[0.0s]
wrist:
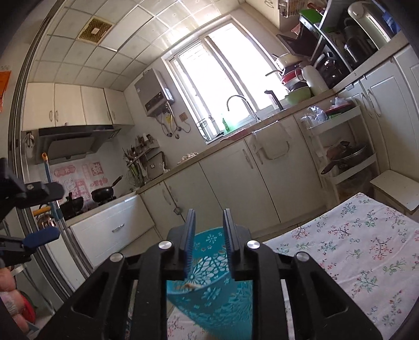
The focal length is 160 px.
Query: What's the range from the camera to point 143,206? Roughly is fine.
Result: 1.41m.
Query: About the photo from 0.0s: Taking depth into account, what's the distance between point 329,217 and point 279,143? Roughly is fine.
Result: 0.61m.
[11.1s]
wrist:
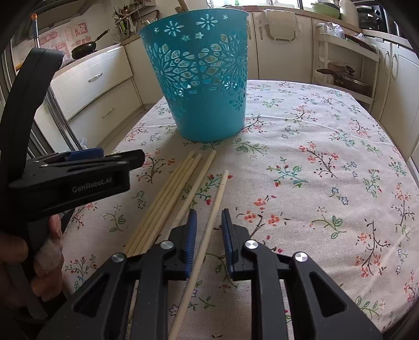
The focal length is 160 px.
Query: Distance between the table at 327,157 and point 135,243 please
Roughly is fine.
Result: 0.22m.
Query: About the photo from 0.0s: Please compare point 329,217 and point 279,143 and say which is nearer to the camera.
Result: Point 329,217.
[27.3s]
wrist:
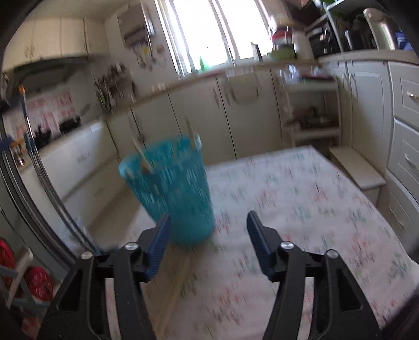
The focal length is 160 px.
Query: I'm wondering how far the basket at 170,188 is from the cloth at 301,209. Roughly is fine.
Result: 0.23m.
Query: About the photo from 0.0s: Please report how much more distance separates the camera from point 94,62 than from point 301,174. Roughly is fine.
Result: 0.17m.
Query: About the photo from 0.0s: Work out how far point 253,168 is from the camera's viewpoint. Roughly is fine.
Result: 1.03m.
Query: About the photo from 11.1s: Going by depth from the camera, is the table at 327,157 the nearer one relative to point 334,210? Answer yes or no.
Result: No.
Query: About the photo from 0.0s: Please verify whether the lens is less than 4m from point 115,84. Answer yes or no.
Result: Yes.
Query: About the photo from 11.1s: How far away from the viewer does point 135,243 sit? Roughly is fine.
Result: 0.12m.
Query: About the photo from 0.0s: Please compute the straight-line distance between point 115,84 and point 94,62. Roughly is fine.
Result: 0.61m.
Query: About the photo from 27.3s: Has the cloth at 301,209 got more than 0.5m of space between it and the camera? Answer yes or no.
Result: No.
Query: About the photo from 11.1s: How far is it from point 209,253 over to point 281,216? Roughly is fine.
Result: 0.06m.
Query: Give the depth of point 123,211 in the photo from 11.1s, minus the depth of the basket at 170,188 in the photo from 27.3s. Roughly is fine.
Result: -0.05m.
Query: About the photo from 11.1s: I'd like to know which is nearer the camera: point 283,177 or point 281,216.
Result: Point 281,216.
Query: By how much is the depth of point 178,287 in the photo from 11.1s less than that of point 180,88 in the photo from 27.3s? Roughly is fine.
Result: 0.92m.
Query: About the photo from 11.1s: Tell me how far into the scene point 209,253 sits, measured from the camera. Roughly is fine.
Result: 0.11m.
